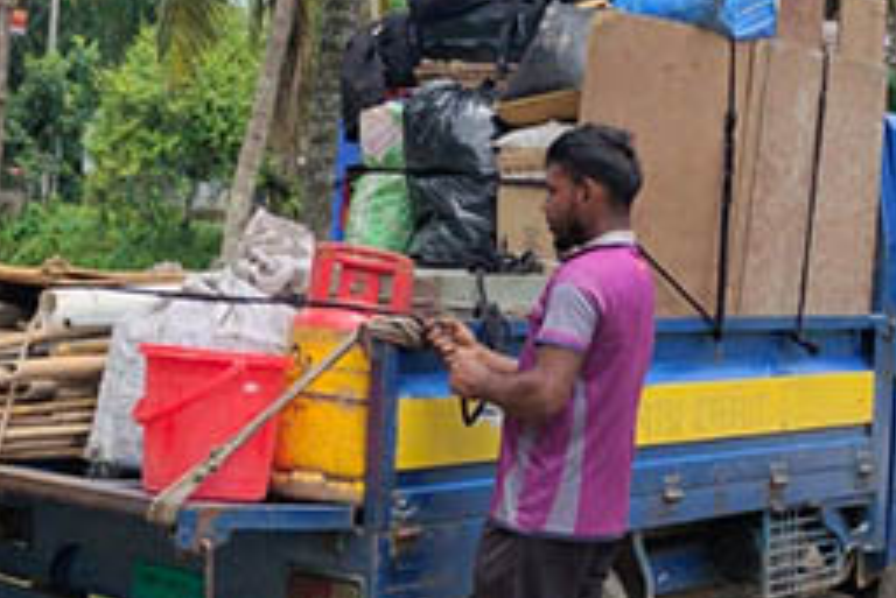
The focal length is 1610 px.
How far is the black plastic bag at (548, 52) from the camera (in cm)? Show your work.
Opposite edges: (499, 96), (598, 9)
Actual size ≈ 40.2 cm
Size in the image = sqrt((598 - 499)^2 + (96 - 9)^2) = 132 px
Depth = focal length * actual size / size in the image = 1610 * 40.2 / 132 = 490.3 cm
